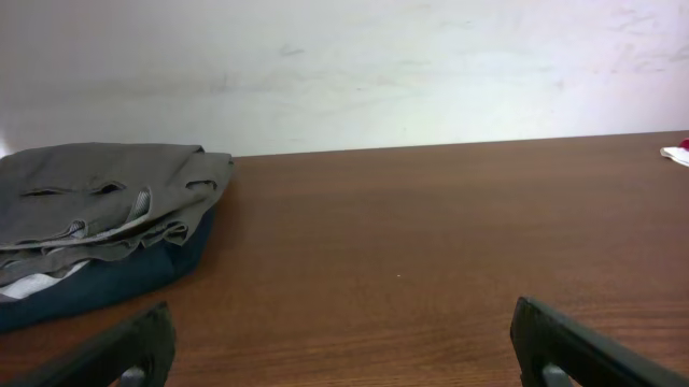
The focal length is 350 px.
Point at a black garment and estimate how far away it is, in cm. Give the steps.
Location: (106, 283)
Edges: (103, 262), (120, 301)
Span in pixels = sqrt((120 - 103)**2 + (301 - 262)**2) = 43 px
Real span ~ 3.9 cm
Distance = focal length * real span / span in pixels = 350 * 3.9 / 43 = 31.7 cm
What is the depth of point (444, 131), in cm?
62.1
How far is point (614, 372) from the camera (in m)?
0.06
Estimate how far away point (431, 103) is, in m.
0.59
